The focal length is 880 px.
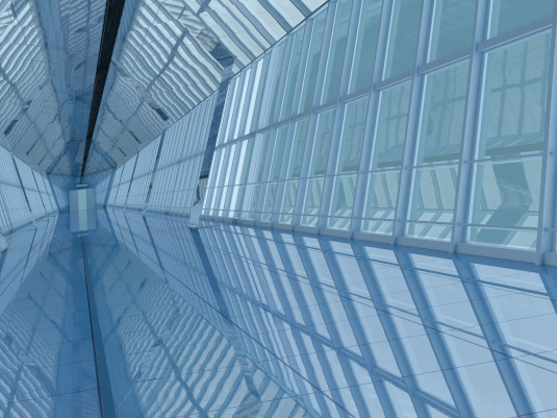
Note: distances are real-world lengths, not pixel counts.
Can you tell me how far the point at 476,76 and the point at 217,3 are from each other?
563 centimetres

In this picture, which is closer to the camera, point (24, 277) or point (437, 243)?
point (437, 243)

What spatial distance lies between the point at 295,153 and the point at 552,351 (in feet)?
94.8

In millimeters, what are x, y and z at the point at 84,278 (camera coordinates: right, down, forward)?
(-2549, 833, 12752)

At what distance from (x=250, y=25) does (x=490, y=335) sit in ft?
45.9

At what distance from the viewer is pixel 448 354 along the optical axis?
5.22 m

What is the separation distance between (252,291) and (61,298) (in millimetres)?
2526

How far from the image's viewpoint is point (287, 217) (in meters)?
33.2

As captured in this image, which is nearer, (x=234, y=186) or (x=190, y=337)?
(x=190, y=337)

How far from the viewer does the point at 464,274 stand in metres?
8.48

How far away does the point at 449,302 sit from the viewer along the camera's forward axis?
698 cm

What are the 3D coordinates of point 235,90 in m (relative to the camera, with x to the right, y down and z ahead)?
(-1.18, -3.10, 24.62)

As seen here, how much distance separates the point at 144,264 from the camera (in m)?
14.1

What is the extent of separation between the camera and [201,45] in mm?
19655

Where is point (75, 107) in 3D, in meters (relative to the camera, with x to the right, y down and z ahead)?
(-6.16, -2.95, 27.51)

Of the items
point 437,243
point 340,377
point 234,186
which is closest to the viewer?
point 340,377

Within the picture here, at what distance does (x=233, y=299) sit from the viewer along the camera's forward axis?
8662 mm

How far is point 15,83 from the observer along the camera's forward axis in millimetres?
22670

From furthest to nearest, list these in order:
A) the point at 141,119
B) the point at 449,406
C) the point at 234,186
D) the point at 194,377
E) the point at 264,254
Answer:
the point at 141,119
the point at 234,186
the point at 264,254
the point at 194,377
the point at 449,406

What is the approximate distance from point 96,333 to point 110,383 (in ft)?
6.82

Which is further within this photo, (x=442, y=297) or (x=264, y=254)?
(x=264, y=254)

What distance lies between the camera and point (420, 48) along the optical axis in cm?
1254

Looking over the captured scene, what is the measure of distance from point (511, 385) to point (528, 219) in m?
31.0
